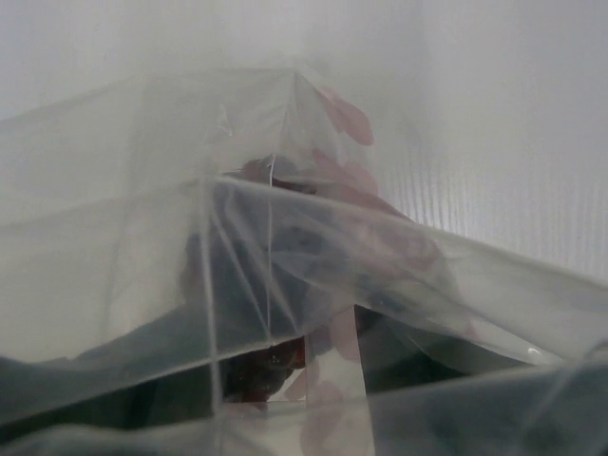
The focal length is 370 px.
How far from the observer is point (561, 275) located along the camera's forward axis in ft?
0.706

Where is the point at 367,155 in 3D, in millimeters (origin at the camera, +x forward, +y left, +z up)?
(214, -36, 44)

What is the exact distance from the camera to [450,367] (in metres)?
0.065

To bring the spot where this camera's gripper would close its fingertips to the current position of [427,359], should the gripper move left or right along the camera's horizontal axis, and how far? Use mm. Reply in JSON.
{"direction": "right", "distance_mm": 28}

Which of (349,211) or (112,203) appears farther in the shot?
(112,203)

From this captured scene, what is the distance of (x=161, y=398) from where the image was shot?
0.068 meters

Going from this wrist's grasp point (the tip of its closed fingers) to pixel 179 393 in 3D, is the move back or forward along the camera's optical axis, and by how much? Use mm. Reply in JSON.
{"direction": "back", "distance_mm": 72}

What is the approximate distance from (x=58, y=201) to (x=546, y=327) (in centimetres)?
30.3

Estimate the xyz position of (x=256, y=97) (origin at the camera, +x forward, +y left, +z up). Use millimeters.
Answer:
(214, 28, 77)

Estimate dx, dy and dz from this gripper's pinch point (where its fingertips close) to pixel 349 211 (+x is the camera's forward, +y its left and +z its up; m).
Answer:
(0.056, -0.029, 0.031)

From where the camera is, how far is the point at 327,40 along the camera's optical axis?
0.209 metres

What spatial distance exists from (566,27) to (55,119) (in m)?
0.298

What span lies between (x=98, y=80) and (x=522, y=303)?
28.2cm

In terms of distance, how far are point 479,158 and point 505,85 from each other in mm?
42

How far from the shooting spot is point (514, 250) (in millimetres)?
216

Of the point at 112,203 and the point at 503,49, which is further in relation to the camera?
the point at 112,203

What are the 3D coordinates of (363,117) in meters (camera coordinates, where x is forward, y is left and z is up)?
(0.212, -0.034, 0.065)

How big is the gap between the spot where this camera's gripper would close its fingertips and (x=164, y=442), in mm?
84

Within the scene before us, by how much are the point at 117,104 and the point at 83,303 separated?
12.4 cm

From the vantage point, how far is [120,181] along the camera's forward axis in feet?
0.737

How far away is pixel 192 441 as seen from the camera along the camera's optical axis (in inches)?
3.43

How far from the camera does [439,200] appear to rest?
0.706 ft

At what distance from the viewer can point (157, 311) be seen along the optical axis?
8.79 inches

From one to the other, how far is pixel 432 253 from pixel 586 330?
100 mm
